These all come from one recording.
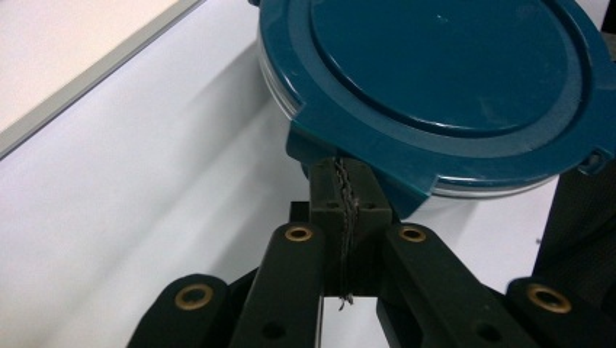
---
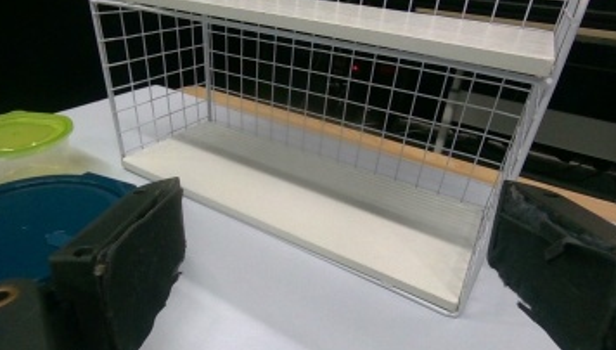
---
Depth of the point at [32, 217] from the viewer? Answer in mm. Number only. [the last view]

255

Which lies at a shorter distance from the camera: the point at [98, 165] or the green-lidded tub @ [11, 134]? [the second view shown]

green-lidded tub @ [11, 134]

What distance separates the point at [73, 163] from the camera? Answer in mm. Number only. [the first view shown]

160

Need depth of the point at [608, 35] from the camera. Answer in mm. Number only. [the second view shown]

1196

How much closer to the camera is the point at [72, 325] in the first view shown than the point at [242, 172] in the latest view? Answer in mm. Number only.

306

